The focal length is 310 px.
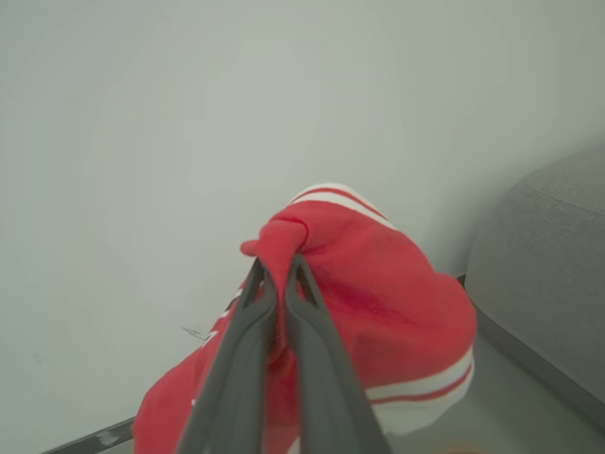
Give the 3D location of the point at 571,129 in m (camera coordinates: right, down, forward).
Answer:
(0.544, -0.197, 0.623)

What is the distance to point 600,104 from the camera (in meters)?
0.63

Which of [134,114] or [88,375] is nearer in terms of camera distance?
[134,114]

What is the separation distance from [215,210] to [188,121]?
0.12m

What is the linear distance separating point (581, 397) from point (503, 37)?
1.711 ft

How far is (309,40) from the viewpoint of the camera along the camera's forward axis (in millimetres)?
347

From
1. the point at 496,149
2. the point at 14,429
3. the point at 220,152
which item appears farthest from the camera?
the point at 496,149

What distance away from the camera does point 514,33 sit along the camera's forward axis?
0.46m

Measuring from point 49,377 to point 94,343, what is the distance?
80mm

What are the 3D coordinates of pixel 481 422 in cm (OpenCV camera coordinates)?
(27.7, 30.3, 48.6)

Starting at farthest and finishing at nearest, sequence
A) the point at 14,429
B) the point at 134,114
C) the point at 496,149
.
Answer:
the point at 496,149
the point at 14,429
the point at 134,114

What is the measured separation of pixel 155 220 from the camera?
0.37 m

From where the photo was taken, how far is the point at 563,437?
1.494 feet

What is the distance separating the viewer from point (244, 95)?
34.6 cm

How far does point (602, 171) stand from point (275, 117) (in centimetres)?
44.3

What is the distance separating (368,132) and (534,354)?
412 millimetres

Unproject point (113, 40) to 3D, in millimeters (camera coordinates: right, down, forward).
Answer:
(-180, -179, 273)

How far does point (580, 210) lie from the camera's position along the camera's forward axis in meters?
0.38

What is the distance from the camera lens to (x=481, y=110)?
0.50 metres

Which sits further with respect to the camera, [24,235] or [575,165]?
[575,165]

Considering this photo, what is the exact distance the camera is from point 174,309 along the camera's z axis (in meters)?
0.44

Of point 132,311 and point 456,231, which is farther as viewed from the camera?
point 456,231

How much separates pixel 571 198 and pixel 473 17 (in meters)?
0.28
